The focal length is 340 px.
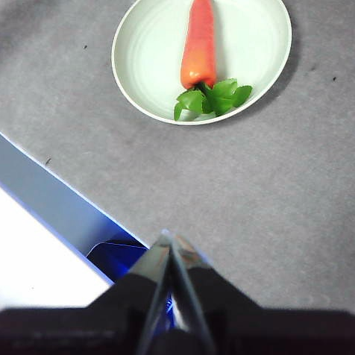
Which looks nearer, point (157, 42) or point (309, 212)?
point (309, 212)

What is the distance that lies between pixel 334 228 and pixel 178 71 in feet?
0.793

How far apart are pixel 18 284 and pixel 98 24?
0.339 m

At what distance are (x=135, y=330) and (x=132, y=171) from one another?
1.035 feet

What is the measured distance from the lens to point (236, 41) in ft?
1.298

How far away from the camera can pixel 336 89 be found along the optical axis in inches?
14.00

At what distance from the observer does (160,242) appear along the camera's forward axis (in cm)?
12.1

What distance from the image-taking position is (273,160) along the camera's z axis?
0.348m

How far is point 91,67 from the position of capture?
0.429 metres

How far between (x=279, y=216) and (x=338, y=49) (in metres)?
0.195

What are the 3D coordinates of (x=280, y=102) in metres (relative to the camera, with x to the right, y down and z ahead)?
(0.111, -0.081, 0.364)

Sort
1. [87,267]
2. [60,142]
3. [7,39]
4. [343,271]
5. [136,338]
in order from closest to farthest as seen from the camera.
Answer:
1. [136,338]
2. [343,271]
3. [87,267]
4. [60,142]
5. [7,39]

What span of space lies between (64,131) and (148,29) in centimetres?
16.7

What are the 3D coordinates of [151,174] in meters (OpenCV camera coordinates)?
(-0.028, -0.004, 0.370)

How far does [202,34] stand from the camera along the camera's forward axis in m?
0.370

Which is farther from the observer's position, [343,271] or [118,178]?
[118,178]

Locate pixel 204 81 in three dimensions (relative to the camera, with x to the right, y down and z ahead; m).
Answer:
(0.028, -0.100, 0.351)

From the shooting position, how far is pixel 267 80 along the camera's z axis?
1.160 feet

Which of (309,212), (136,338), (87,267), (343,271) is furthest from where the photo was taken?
(87,267)

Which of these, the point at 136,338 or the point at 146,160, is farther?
the point at 146,160

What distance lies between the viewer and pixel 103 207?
36.9 centimetres

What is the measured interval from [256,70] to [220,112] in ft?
0.222

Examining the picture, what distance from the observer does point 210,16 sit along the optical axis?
1.271 ft
